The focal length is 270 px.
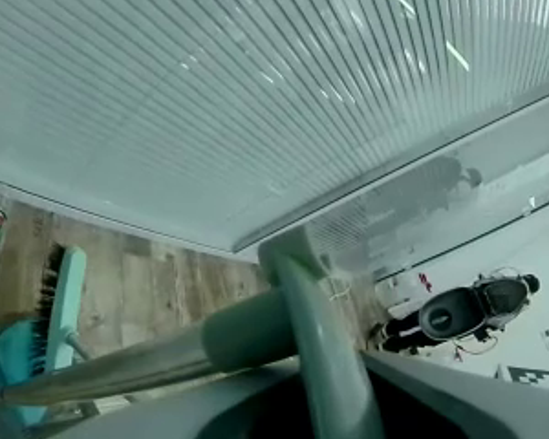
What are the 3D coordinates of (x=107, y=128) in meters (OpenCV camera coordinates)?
(-0.346, -0.181, 0.529)

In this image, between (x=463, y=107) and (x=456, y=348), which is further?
(x=456, y=348)

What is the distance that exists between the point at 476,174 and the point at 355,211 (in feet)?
1.839

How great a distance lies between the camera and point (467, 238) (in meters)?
2.359

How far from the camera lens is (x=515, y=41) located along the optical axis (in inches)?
17.00

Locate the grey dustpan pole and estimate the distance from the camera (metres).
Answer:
(136, 363), 0.115 metres

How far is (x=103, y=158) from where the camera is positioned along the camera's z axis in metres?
0.594

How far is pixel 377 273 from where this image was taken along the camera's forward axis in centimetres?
260.4

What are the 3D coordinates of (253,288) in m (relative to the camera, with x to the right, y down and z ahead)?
(-0.094, 0.292, 1.172)

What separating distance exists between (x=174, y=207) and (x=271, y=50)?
53.6 centimetres

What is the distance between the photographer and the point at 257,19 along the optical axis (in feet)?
1.307

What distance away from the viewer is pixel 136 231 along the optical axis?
0.821 metres

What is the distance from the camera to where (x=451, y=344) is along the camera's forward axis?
2.267 m

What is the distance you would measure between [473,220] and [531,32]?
4.542 feet

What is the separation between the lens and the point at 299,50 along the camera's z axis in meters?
0.457

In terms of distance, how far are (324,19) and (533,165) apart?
1.315m

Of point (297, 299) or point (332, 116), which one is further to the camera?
point (332, 116)

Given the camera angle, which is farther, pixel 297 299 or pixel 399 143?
pixel 399 143
